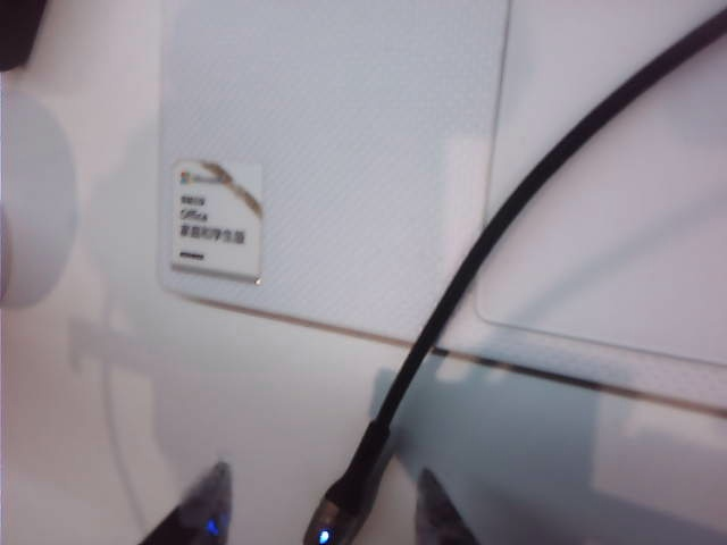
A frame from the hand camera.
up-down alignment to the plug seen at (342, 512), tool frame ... 1.4 in down
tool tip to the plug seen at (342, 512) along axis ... 0.6 in
